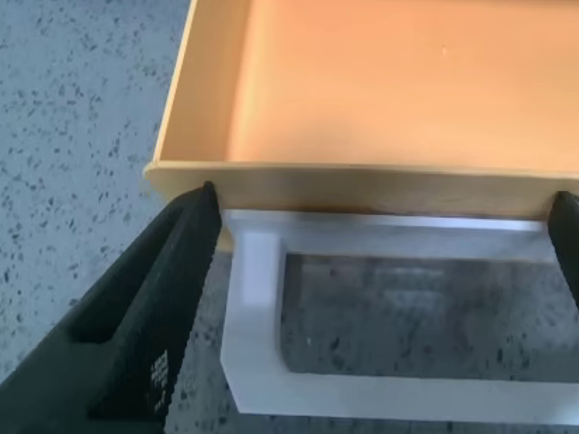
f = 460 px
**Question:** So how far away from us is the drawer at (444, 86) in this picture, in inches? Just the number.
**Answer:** 7.9

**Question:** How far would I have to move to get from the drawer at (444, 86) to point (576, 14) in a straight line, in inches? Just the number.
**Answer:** 3.1

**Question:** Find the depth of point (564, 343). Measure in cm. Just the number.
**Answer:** 15.9

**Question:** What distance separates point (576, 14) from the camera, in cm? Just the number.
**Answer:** 20.4

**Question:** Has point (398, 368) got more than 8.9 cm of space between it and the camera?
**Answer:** Yes

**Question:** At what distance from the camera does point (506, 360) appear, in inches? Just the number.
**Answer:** 6.3

